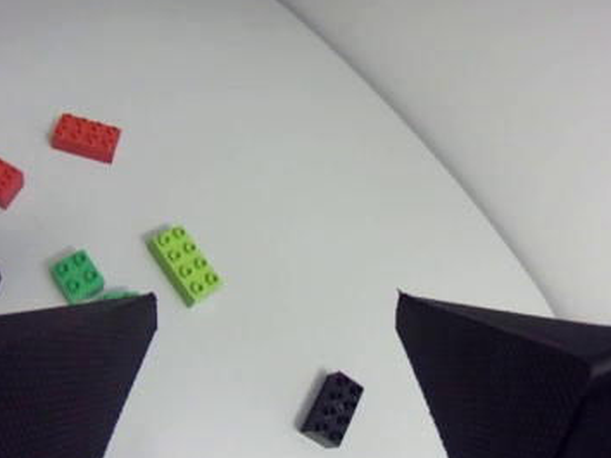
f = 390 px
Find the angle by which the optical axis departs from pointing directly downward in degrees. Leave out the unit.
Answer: 45
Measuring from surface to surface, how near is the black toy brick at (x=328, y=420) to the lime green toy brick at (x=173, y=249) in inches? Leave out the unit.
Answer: 4.9
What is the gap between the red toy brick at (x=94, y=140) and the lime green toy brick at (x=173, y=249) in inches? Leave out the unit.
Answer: 3.5
